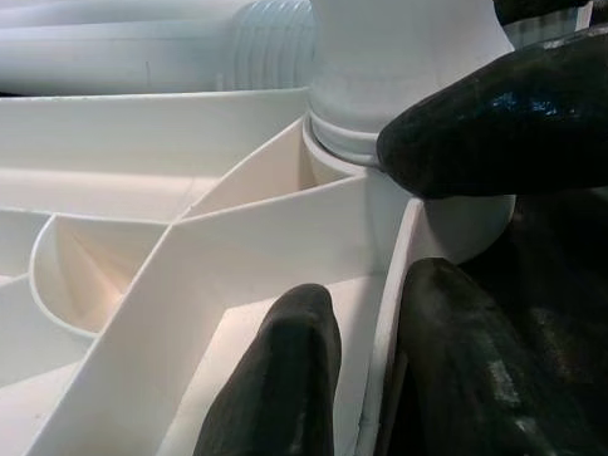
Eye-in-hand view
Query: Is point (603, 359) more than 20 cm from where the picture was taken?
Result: No
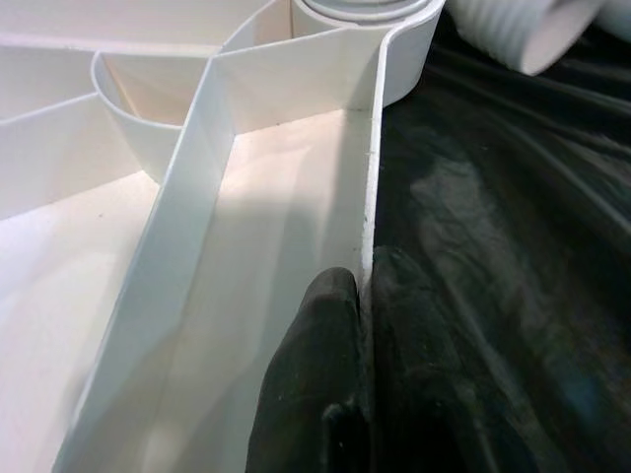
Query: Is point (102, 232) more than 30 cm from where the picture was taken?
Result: No
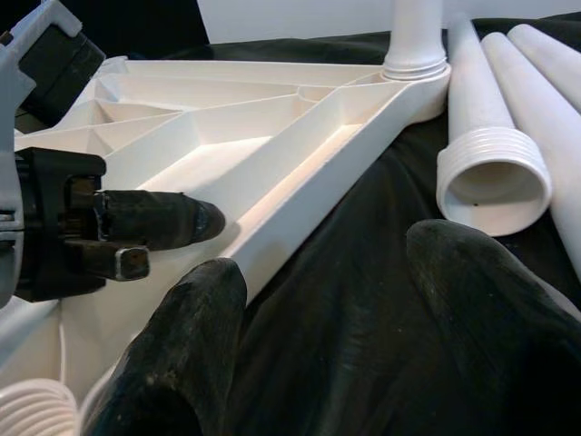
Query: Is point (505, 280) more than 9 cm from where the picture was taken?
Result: No
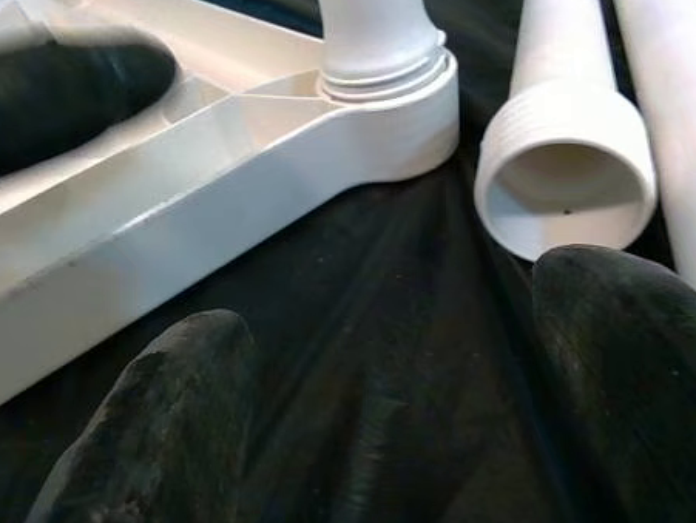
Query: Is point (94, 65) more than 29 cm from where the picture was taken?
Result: No
